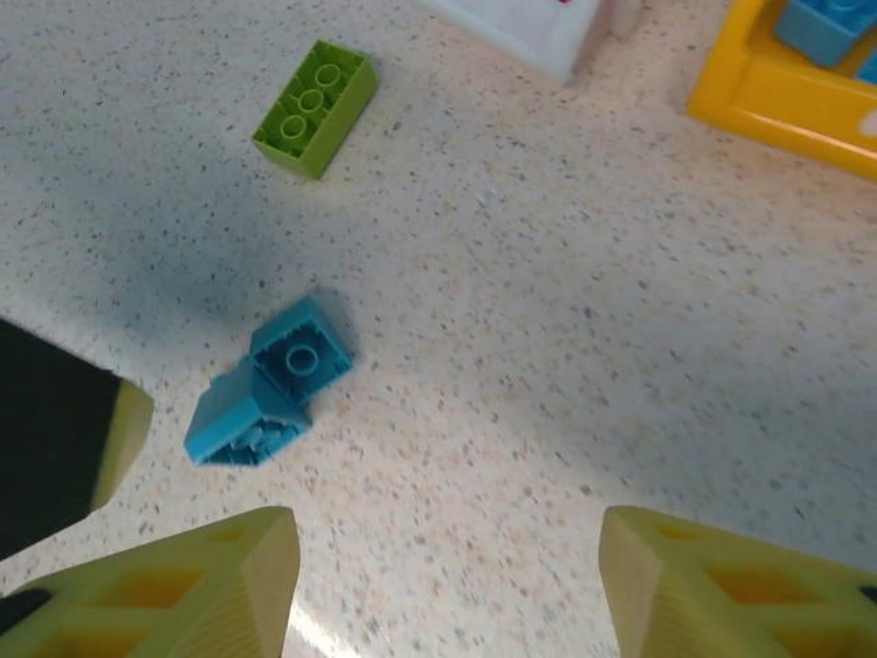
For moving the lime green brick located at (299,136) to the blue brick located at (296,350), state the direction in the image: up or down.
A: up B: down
B
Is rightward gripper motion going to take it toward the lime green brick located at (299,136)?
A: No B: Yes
A
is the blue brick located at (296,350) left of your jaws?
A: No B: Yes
B
